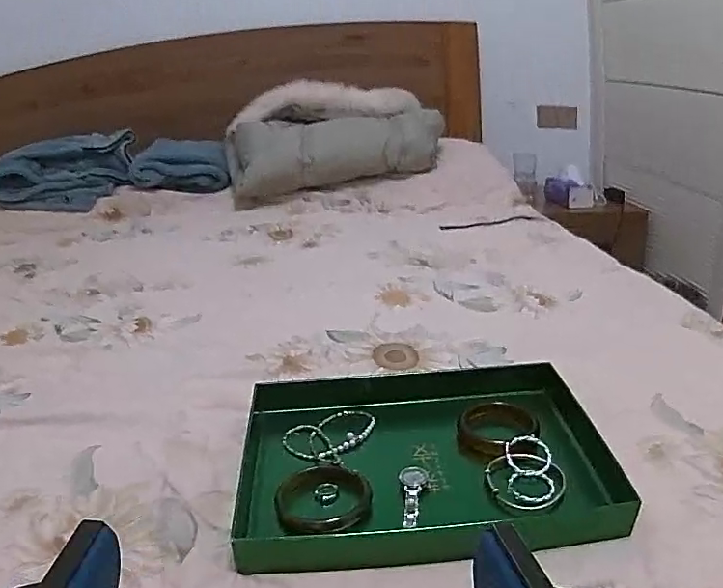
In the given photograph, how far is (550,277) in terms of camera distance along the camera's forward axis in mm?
931

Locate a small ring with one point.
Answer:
(327, 490)

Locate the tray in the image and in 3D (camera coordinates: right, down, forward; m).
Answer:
(612, 475), at (0.206, 0.139, 0.435)

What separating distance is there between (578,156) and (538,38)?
0.465 metres

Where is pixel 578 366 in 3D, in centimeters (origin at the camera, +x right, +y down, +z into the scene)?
(24.8, 7.6, 64.2)

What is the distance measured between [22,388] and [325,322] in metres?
0.397

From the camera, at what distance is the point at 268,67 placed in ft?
5.819

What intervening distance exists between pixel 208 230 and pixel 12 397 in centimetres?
73.3

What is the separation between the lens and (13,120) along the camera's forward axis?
1676mm

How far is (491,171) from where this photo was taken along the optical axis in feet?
5.091

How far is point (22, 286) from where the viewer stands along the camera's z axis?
1.012 meters

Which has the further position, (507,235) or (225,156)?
(225,156)

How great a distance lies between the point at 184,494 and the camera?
0.452 meters

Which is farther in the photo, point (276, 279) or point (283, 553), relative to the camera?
point (276, 279)

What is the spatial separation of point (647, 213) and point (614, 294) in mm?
1100

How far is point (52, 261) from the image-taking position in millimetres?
1157

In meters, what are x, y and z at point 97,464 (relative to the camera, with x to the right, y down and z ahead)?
(-0.240, 0.153, 0.488)

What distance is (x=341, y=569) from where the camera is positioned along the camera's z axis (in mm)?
379

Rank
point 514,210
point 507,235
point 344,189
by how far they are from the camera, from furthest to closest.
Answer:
point 344,189 → point 514,210 → point 507,235
